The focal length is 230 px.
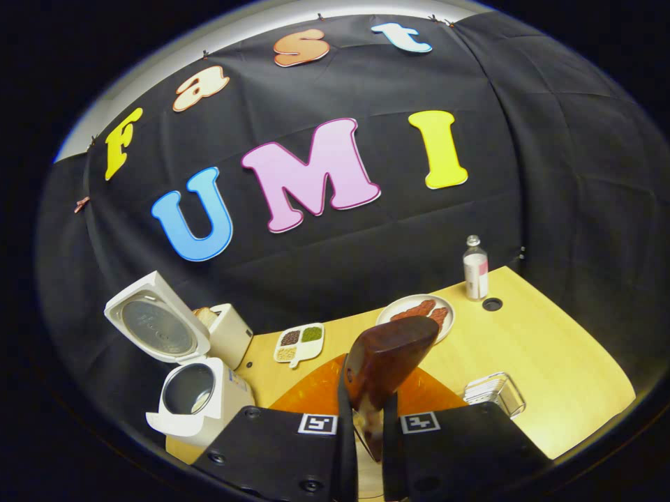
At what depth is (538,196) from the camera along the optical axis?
57.5 cm

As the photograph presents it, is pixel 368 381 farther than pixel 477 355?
No

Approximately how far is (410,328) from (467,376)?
0.41 meters

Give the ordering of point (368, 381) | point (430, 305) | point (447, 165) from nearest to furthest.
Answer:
1. point (368, 381)
2. point (430, 305)
3. point (447, 165)

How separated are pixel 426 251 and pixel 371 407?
718 mm

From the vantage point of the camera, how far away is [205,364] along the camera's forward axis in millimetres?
384

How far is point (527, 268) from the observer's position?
2.420 ft

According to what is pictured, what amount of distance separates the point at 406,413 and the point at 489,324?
502 millimetres

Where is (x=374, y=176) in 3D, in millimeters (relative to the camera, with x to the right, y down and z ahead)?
(113, -257, 633)

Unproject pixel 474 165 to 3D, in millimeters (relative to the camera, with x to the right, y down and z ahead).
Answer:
(476, -351, 624)

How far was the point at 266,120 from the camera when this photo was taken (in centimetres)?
55.1

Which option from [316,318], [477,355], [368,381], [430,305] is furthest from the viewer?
[316,318]

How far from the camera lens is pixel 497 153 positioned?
603mm

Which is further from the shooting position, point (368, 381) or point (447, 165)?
point (447, 165)

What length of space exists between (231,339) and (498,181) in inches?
43.86

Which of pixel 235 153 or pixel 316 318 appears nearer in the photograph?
pixel 235 153

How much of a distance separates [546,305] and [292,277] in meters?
0.76

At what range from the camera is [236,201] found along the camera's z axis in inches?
24.87

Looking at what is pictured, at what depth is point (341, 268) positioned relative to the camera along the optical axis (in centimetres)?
72.8

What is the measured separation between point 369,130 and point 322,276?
55.1 centimetres

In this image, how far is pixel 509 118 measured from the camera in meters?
0.53

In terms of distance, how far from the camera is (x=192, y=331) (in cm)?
37.4

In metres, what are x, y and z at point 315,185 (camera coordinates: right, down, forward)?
(-0.062, -0.219, 0.633)
